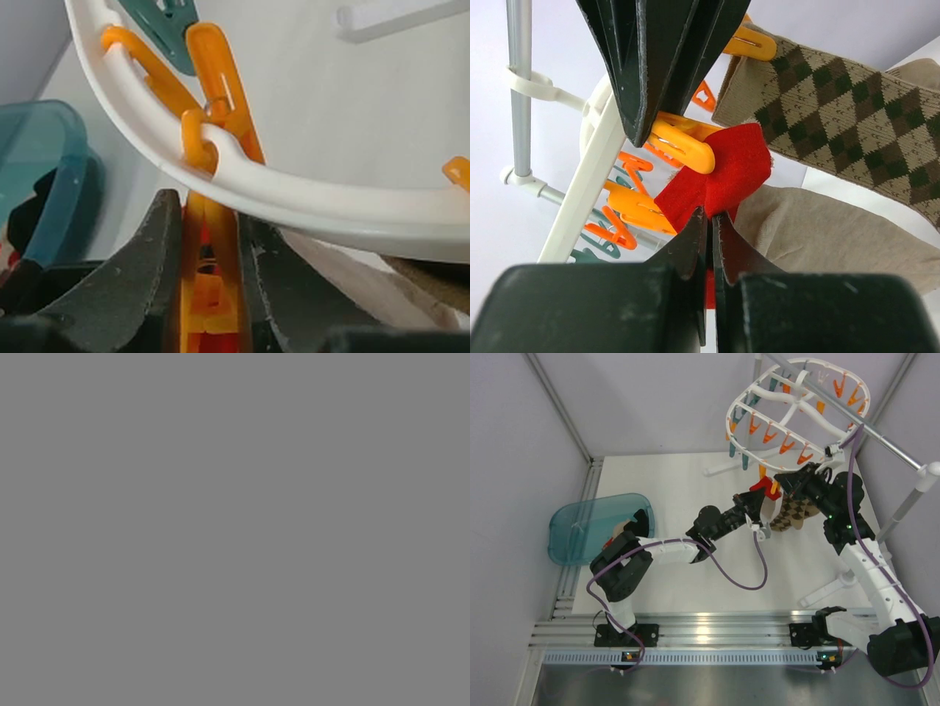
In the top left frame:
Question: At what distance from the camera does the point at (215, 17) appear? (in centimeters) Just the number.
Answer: 71.2

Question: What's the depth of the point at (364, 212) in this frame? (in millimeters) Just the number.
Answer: 114

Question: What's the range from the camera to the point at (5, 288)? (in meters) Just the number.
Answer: 0.222

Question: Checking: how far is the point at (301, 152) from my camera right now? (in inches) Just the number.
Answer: 21.9

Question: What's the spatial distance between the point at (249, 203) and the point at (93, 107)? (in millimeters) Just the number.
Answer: 680

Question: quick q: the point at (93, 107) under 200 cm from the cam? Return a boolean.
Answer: true

